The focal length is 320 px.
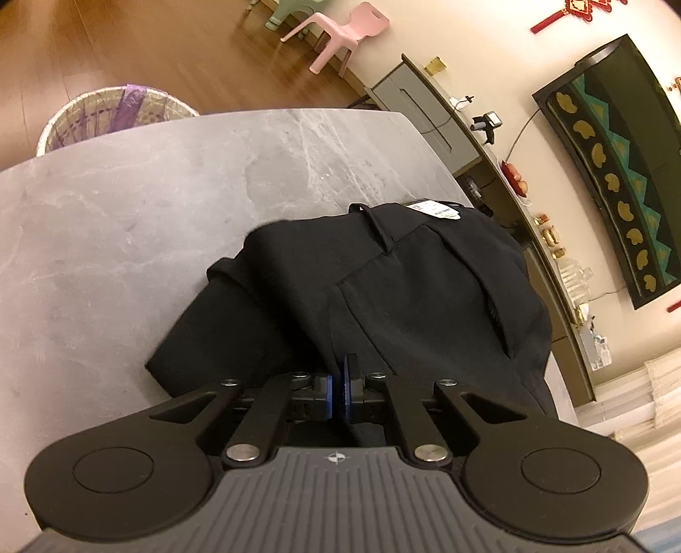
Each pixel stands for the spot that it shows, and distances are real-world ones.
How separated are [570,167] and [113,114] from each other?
6.769 ft

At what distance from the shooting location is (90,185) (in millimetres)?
125

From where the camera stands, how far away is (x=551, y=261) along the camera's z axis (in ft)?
4.966

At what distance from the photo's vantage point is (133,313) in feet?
0.403

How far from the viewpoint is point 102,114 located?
358 millimetres

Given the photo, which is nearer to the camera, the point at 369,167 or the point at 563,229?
the point at 369,167

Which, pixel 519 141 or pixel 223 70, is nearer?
pixel 223 70

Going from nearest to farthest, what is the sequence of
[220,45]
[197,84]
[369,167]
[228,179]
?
[228,179], [369,167], [197,84], [220,45]

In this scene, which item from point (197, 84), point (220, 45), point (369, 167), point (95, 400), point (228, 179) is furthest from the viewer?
point (220, 45)

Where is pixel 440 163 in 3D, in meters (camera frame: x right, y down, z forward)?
(0.194, -0.229, 0.539)

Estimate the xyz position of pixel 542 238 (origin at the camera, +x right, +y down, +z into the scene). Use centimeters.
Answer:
(121.5, -28.7, 157.9)

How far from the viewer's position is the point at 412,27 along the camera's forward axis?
146.2 cm

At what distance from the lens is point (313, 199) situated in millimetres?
242

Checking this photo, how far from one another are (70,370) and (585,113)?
2.046m

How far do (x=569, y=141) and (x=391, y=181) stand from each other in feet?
5.492

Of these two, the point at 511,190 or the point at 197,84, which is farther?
the point at 511,190

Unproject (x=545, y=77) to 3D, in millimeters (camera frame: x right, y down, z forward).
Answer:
(1199, -1201, 1232)

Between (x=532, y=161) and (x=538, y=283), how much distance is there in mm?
729

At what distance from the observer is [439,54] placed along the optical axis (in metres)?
1.486

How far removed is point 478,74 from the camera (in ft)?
4.714

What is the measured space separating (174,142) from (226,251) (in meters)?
0.086

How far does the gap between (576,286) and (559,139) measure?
88.5 cm

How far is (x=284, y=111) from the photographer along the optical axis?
272mm
